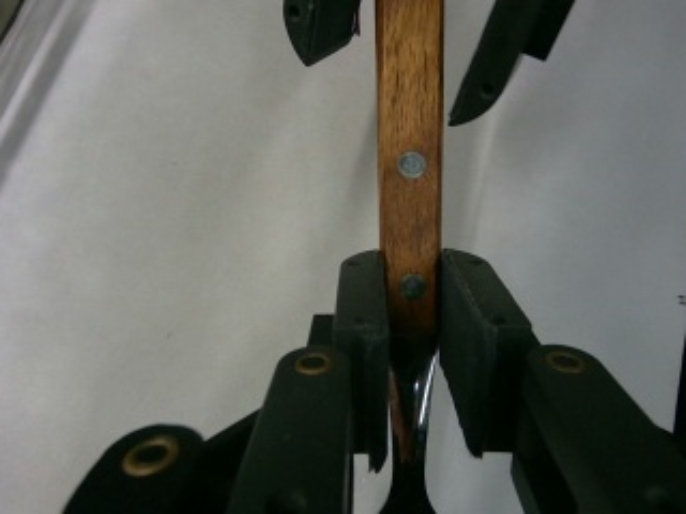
1. Can you tell how far the handle at (410,161) is from the camera?
a. 0.091 metres
b. 0.175 metres
a. 0.091 metres
2. Camera-wise, point (472,127) or point (275,414), which is closer?
a. point (472,127)
b. point (275,414)
b. point (275,414)
3. Please tell me the depth of point (335,140) as seen from the camera.
a. 0.153 metres
b. 0.273 metres
c. 0.086 metres
d. 0.486 metres
a. 0.153 metres
4. How far does the camera sit from point (153,290)?
a. 0.145 metres
b. 0.086 metres
a. 0.145 metres
